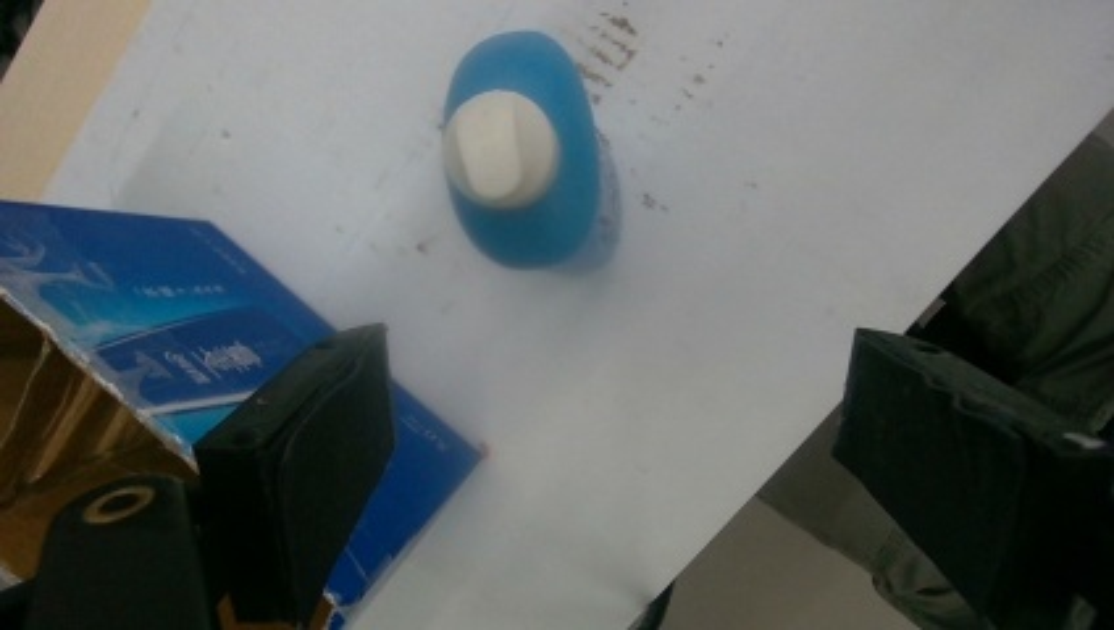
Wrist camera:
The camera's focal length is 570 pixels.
| the white cap real width | 0.032 meters |
| distance between the white cap near <500, 137> and the blue bottle near <526, 161> | 0.009 meters |
